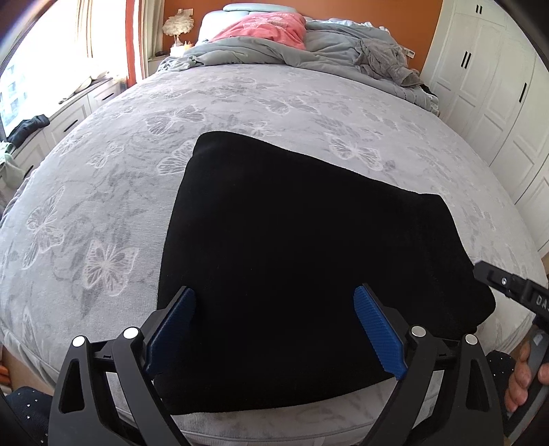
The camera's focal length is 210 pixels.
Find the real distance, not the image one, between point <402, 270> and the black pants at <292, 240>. About 0.106 meters, straight-line.
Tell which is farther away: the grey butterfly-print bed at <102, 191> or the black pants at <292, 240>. That's the grey butterfly-print bed.
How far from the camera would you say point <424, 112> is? I'd estimate 0.866 meters.
